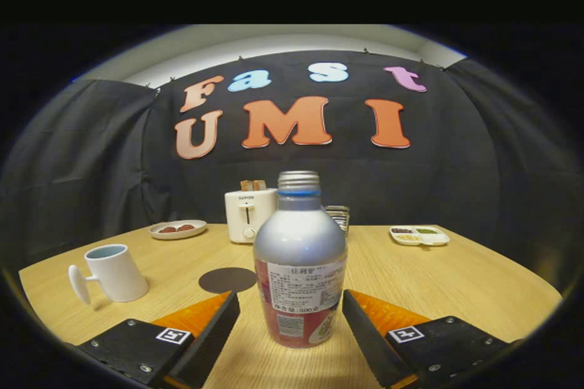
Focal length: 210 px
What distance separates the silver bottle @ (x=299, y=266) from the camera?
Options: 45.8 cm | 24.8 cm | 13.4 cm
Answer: 13.4 cm
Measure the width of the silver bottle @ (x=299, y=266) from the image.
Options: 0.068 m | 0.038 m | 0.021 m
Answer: 0.068 m
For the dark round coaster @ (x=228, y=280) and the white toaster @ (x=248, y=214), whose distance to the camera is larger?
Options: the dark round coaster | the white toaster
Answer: the white toaster
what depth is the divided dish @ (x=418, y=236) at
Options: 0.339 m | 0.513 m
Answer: 0.513 m
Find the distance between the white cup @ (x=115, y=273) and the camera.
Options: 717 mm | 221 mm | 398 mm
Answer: 221 mm
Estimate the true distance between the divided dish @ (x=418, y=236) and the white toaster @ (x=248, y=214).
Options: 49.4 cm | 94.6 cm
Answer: 49.4 cm
